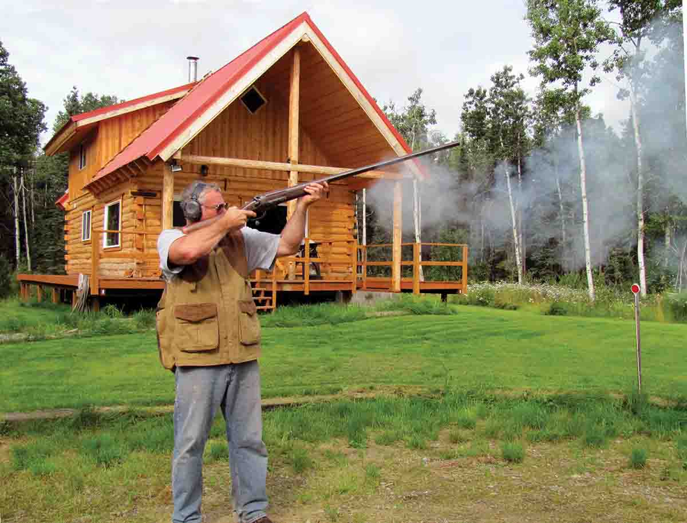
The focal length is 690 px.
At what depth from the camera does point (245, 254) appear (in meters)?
3.76

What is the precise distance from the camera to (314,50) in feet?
47.4

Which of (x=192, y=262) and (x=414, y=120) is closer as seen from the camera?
(x=192, y=262)

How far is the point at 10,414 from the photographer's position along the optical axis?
18.4 ft

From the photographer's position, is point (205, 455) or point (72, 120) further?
point (72, 120)

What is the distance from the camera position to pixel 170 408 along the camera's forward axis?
6000 mm

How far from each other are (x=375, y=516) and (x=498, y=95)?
41.1 meters

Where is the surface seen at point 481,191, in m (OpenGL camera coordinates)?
(9.68, 4.93, -47.97)

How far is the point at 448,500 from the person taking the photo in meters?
3.98

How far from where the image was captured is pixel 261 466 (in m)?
3.59

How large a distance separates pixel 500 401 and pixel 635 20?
24.9 metres

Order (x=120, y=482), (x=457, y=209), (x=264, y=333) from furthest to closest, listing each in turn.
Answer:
(x=457, y=209)
(x=264, y=333)
(x=120, y=482)

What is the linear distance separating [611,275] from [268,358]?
36475mm

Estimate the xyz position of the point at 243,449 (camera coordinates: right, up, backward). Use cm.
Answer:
(-52, -99, -359)

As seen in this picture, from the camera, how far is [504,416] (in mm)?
5809

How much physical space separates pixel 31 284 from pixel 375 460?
864 inches

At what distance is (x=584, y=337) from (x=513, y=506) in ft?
23.2

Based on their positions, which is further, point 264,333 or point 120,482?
point 264,333

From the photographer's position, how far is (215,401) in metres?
3.54

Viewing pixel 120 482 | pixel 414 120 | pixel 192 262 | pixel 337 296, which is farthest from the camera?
pixel 414 120

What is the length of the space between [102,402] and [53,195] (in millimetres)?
43407

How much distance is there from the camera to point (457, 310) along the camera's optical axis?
1477 centimetres

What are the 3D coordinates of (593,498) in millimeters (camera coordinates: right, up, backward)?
(1475, -1395, -4043)
